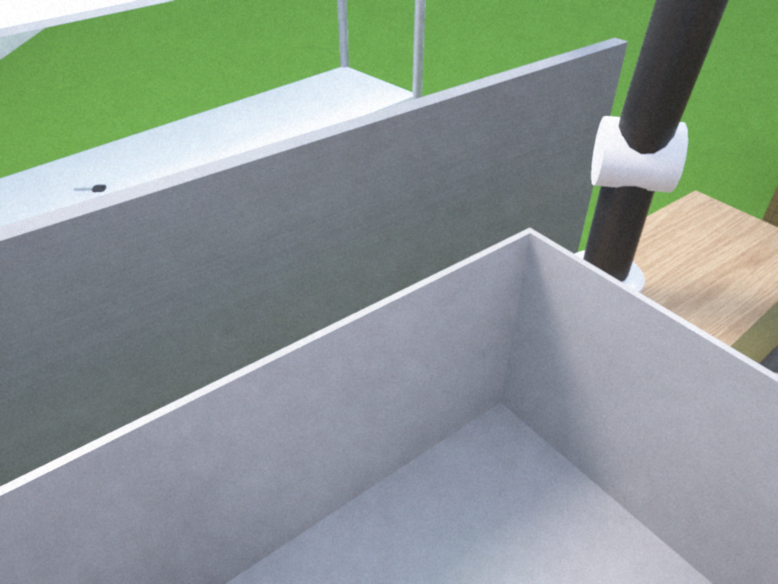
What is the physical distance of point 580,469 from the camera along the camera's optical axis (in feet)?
1.52

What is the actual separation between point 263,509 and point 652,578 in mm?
251

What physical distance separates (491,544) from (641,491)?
0.348 ft

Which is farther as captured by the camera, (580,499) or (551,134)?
(551,134)

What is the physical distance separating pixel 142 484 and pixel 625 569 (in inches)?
11.97

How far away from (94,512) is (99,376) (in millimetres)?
297

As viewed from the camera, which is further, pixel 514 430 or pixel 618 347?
pixel 514 430

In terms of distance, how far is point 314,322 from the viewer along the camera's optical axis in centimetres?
70.6

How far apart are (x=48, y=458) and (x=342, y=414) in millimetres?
355

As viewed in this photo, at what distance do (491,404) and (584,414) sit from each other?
89 mm

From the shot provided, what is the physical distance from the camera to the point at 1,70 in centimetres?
305.8

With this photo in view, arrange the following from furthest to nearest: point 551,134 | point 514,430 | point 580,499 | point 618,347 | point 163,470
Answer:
point 551,134
point 514,430
point 580,499
point 618,347
point 163,470

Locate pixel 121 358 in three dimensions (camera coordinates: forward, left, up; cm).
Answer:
(57.1, 24.3, -6.1)

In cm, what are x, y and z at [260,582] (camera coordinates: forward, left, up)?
(39.9, 8.2, -18.5)

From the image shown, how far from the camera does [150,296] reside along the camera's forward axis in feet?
1.82

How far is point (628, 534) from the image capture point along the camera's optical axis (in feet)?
1.39

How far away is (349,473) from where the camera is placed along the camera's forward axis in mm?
424

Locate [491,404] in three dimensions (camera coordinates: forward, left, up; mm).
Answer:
(506, -83, -91)

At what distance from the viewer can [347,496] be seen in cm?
43.8

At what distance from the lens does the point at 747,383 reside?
0.32m

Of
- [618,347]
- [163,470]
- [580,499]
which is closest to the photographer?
[163,470]

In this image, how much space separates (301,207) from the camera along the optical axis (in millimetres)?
609

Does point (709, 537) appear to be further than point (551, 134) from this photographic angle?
No
